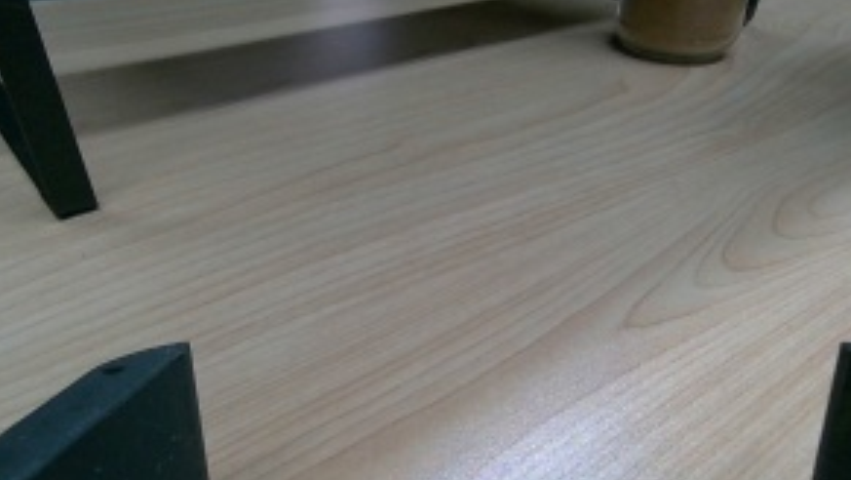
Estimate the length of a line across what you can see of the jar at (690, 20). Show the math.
Physical size ≈ 9.4 cm
Opposite edges: (618, 20), (750, 20)
Size in the image = 750 − 618 = 132 px
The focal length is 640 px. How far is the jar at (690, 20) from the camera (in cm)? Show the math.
Depth = focal length × physical size ÷ size in the image = 640 × 9.4 ÷ 132 = 45.6 cm
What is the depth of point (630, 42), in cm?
46.8
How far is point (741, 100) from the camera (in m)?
0.405
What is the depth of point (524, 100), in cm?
39.7
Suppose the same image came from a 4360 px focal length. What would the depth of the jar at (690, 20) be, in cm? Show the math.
Depth = focal length × physical size ÷ size in the image = 4360 × 9.4 ÷ 132 = 310.5 cm
